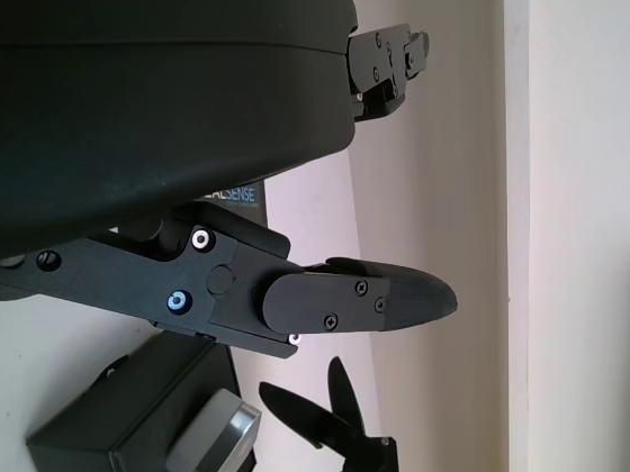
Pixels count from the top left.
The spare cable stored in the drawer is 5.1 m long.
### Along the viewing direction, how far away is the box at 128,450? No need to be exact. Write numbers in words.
one hundred thirty-nine millimetres

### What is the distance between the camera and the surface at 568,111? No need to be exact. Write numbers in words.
four hundred thirteen millimetres

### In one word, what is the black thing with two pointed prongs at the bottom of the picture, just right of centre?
Gripper

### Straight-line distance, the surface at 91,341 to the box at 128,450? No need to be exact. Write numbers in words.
fifty-four millimetres

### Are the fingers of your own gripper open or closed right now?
Your gripper is open, with its fingers apart.

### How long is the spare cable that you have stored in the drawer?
The spare cable is 5.1 m long.

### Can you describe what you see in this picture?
Black mechanical fingers with screws reach in from the left over a pale surface, with a dark box bearing a silvery rounded part at the lower left, another black two-pronged device at the bottom, and plain pale surfaces on the right.

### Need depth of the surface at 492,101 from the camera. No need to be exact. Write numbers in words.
four hundred thirty-four millimetres

